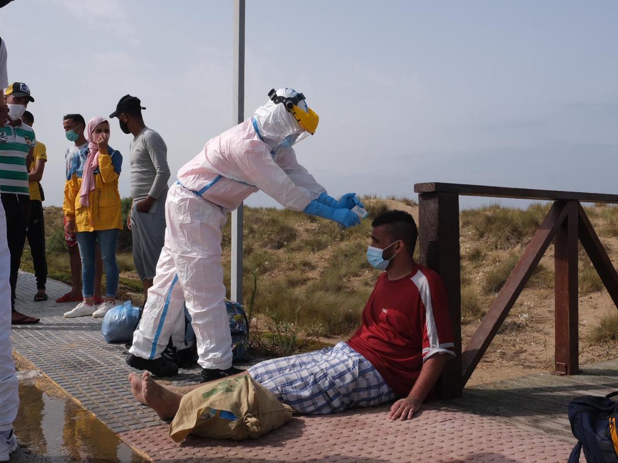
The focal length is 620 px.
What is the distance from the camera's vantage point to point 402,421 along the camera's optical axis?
9.83ft

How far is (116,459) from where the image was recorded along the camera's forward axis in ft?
8.49

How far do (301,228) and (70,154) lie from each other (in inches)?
542

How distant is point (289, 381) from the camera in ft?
10.4

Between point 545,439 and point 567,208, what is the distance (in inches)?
71.2

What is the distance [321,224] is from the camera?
19982mm

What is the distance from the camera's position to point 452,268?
3.50 meters

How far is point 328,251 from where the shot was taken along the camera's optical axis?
55.0 ft

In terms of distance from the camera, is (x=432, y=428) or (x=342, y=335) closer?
(x=432, y=428)

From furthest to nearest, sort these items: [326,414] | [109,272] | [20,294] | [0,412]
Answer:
[20,294]
[109,272]
[326,414]
[0,412]

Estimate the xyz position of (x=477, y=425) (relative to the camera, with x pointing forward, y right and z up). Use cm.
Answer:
(292, 79, -92)

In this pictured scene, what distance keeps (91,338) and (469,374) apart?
3085 millimetres

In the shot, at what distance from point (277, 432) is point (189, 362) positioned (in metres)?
1.56

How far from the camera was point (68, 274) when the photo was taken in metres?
10.2

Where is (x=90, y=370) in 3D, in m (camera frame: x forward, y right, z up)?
(4.06, -1.42, -0.91)

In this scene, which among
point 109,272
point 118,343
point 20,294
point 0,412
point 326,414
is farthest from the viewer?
point 20,294

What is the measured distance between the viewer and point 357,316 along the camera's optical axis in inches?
335

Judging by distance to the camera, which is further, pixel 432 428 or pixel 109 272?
pixel 109 272

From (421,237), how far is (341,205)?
498 millimetres

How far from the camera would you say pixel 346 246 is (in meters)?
16.2

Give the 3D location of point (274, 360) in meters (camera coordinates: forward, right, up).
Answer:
(3.31, -0.19, -0.69)

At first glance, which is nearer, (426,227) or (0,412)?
(0,412)

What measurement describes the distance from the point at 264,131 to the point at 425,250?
1148mm
